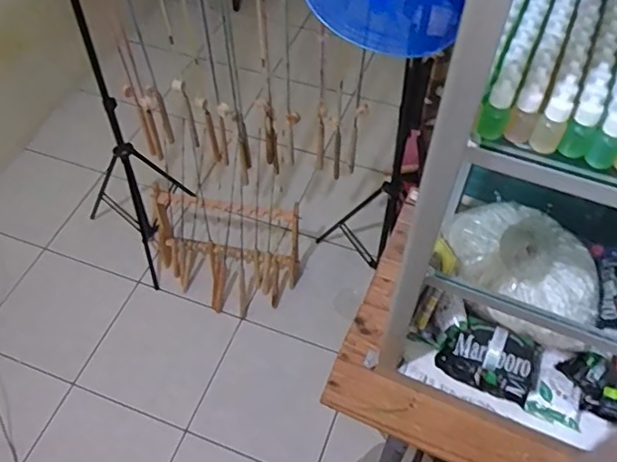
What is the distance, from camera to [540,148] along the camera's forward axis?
475mm

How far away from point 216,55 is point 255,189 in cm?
43.2

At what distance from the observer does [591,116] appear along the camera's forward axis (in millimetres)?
448

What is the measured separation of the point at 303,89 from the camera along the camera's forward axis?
1893mm

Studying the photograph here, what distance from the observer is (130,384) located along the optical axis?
1.633 meters

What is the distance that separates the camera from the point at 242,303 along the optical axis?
1760 mm

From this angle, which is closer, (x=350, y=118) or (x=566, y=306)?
(x=566, y=306)

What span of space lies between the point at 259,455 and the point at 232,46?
108.4cm

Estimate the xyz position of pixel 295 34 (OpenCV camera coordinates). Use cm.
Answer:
(-2.8, -43.2, 121.8)

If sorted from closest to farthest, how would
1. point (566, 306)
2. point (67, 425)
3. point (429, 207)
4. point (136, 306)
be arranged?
point (429, 207) → point (566, 306) → point (67, 425) → point (136, 306)

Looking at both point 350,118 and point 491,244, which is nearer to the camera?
point 491,244

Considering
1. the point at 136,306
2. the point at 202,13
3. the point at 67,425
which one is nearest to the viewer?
the point at 202,13

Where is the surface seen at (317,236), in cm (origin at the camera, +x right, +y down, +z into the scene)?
(3.2, 2.0, 192.9)

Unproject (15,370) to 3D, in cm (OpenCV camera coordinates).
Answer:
(-89.4, 42.5, 163.6)

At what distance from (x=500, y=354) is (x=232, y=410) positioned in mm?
1042

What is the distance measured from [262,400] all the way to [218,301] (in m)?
0.351

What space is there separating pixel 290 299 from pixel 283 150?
530 millimetres

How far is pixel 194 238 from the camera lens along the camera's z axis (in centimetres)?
177.9

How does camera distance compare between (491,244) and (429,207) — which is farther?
(491,244)

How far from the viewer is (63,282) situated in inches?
72.08

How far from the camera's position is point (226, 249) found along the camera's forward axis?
1.741 m

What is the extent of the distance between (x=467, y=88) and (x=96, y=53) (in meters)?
1.118

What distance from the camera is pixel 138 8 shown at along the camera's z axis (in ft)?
3.979
